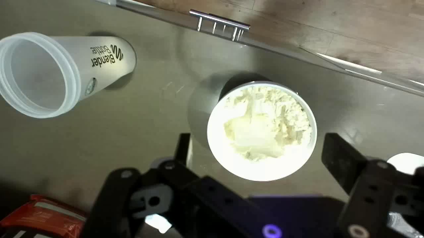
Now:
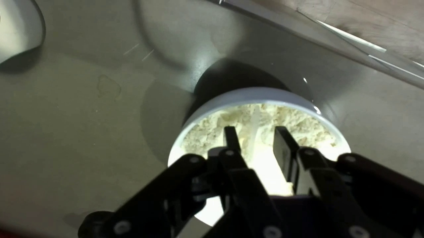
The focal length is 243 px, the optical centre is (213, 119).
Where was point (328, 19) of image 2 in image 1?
[328, 52]
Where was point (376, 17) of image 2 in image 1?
[370, 46]
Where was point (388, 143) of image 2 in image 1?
[349, 117]
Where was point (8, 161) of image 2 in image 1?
[100, 151]
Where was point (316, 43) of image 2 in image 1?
[288, 56]
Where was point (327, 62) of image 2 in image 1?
[297, 66]
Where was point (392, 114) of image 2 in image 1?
[345, 96]
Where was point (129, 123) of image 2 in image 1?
[180, 116]
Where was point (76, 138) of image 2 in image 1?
[146, 129]
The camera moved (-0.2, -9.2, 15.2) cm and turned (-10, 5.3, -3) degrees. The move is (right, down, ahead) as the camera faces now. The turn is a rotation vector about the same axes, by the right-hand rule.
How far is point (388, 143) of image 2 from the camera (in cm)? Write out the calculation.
Match in image 1: (349, 117)
Lens distortion: small
Corrected for the turn = (349, 117) rotated by (10, -5.3, 3) degrees = (323, 82)
Disparity in x = 323 − 388 = -65 px
Pixels from centre = 323 − 213 = 110 px
Depth = (focal length × move right − pixels from centre × move ahead) / disparity = (243 × (-0.2) − 110 × 15.2) / (-65) = (-48.6 − 1672) / (-65) = -1720.6 / (-65) = 26.5 cm
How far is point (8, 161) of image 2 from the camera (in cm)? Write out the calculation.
Match in image 1: (100, 151)
Lens distortion: small
Corrected for the turn = (100, 151) rotated by (10, -5.3, 3) degrees = (72, 102)
Disparity in x = 72 − 8 = 64 px
Pixels from centre = 72 − 213 = -141 px
Depth = (focal length × move right − pixels from centre × move ahead) / disparity = (243 × (-0.2) − (-141) × 15.2) / 64 = (-48.6 − (-2143.2)) / 64 = 2094.6 / 64 = 32.7 cm
